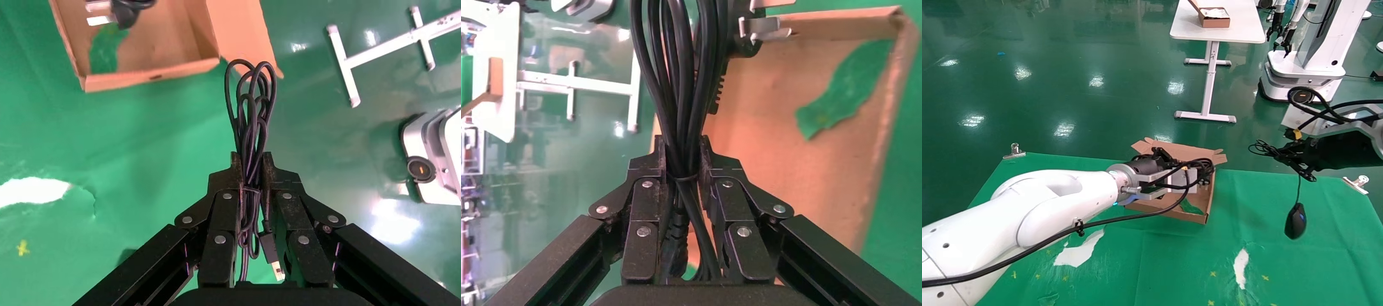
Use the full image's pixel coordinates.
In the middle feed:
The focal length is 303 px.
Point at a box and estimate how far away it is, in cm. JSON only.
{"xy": [785, 141], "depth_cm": 29.0}
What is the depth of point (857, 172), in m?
0.24
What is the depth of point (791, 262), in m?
0.10
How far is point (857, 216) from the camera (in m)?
0.24
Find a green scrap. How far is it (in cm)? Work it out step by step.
Location: (844, 92)
Edges: (832, 75), (863, 103)
Size in the image = sqrt((863 - 832)^2 + (103 - 75)^2) = 42 px
Actual size ≈ 3.4 cm
Distance from the camera = focal length * actual size / size in the image = 303 * 3.4 / 42 = 24.5 cm
